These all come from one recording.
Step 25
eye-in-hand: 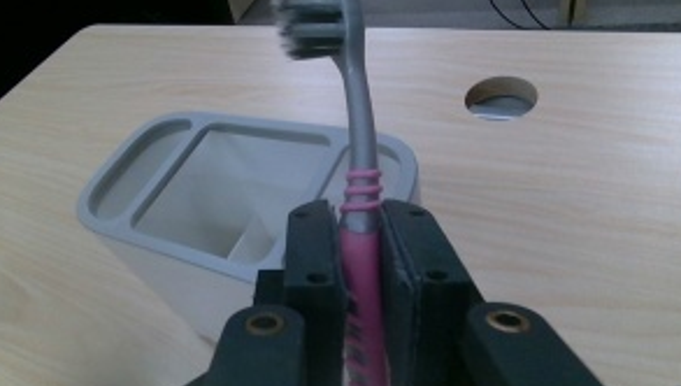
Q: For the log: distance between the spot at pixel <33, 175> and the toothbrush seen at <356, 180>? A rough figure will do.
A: Approximately 458 millimetres
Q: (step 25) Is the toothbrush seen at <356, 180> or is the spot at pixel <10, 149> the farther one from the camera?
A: The spot at pixel <10, 149>
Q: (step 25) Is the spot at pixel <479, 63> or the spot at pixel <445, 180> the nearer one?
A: The spot at pixel <445, 180>
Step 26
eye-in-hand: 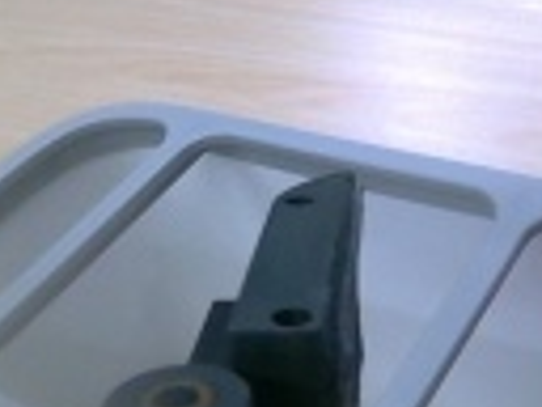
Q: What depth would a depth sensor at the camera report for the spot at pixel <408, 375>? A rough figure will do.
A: Approximately 131 millimetres
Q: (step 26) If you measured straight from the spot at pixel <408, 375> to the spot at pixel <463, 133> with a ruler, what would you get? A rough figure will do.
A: Approximately 240 millimetres
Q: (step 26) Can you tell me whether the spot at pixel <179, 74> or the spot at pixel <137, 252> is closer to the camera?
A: The spot at pixel <137, 252>
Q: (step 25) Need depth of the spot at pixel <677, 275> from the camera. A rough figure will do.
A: Approximately 261 millimetres
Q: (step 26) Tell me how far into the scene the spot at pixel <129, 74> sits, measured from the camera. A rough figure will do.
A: Approximately 469 millimetres
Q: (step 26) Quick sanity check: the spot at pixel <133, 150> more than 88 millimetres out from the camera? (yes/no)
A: Yes
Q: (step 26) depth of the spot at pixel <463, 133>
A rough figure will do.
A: Approximately 358 millimetres
